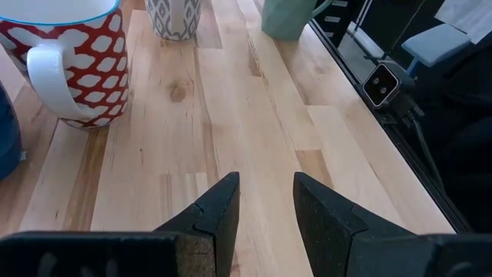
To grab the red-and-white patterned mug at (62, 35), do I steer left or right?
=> Left, as far as I can tell.
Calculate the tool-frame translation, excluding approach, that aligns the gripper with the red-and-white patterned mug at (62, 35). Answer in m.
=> Move 0.128 meters to the left and 0.065 meters up.
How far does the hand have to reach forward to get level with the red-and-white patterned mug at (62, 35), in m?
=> About 0.073 meters along the axis.
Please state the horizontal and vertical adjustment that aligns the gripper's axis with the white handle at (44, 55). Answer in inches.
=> The alignment correction needed for the white handle at (44, 55) in gripper coordinates is 5.2 inches to the left and 2.1 inches up.
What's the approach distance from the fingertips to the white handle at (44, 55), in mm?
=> 60 millimeters ahead.
